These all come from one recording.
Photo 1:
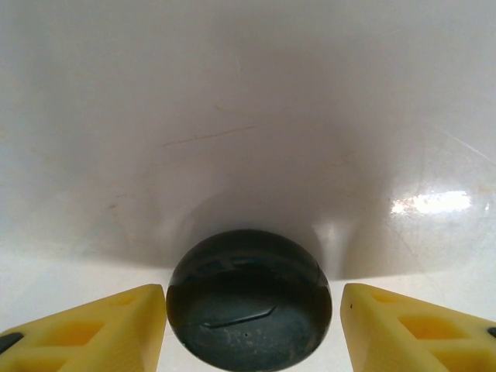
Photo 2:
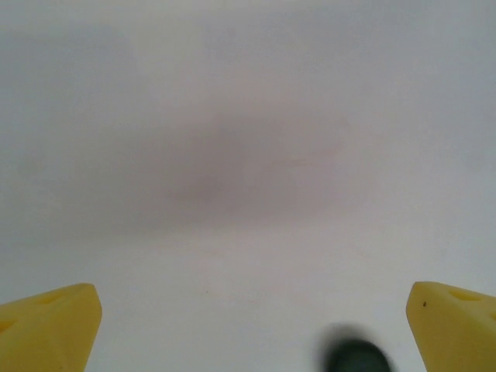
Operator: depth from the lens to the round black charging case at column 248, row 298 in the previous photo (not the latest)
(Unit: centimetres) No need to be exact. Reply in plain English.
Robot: Measured from the camera, the round black charging case at column 248, row 298 in the previous photo (not the latest) is 8 centimeters away.
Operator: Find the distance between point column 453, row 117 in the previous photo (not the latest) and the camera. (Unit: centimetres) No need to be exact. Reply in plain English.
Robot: The camera is separated from point column 453, row 117 in the previous photo (not the latest) by 7 centimeters.
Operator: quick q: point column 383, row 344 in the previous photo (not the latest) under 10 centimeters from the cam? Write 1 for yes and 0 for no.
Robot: 1
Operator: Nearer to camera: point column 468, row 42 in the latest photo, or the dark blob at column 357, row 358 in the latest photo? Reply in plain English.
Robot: Of the dark blob at column 357, row 358 in the latest photo and point column 468, row 42 in the latest photo, the one nearer the lens is the dark blob at column 357, row 358 in the latest photo.
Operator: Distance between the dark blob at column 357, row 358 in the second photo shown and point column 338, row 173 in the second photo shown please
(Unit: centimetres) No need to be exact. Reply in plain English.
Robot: Measured in 3D, the distance from the dark blob at column 357, row 358 in the second photo shown to point column 338, row 173 in the second photo shown is 14 centimeters.
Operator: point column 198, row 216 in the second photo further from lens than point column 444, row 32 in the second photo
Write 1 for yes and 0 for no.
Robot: 0
